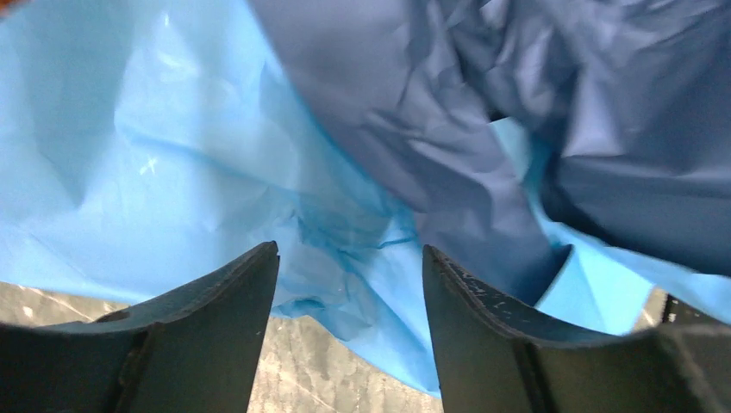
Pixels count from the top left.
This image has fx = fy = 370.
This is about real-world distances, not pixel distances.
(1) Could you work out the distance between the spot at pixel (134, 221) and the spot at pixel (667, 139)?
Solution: The distance is about 21.6 cm.
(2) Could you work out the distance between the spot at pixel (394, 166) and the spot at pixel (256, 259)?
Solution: The distance is about 8.2 cm.
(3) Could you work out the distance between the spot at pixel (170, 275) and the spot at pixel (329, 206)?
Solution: The distance is about 7.7 cm.
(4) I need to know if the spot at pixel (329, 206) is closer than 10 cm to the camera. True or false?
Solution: False
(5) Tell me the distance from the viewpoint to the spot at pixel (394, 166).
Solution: 17.6 cm.
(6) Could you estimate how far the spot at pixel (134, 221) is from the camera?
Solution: The depth is 15.6 cm.
